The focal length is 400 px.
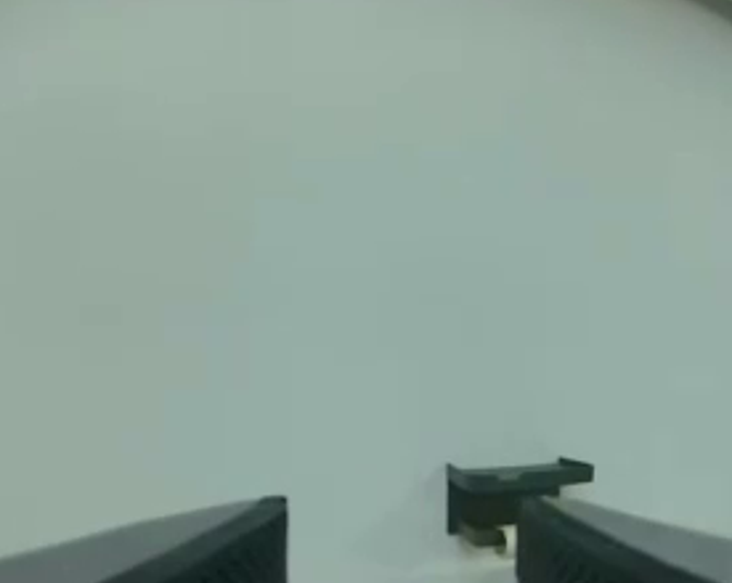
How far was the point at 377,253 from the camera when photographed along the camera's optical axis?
0.571 meters

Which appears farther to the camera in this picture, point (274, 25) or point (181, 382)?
point (274, 25)

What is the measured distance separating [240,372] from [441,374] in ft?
0.877

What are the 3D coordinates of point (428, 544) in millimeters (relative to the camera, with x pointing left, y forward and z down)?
(-75, 466, 334)

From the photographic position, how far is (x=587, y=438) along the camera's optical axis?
20.30 inches

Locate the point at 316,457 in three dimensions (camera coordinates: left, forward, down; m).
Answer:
(0.066, 0.489, 0.211)

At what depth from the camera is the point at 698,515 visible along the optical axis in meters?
0.492

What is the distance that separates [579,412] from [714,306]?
397 mm

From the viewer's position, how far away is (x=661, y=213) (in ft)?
2.116

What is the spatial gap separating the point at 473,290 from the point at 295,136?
37.1cm

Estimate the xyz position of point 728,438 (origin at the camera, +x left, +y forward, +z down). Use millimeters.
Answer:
(-661, 534, 274)

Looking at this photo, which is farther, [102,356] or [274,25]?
[274,25]

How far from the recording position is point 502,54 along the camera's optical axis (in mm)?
723

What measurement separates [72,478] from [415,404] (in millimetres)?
484

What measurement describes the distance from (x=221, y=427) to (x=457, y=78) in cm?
70.5

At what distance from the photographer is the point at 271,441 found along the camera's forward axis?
491mm

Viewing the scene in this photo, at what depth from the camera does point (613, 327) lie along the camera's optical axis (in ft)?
1.858

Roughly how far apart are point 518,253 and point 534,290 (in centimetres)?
6.3

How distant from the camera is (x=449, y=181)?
2.019ft

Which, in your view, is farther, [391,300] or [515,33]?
[515,33]

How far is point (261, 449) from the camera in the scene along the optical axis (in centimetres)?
48.8
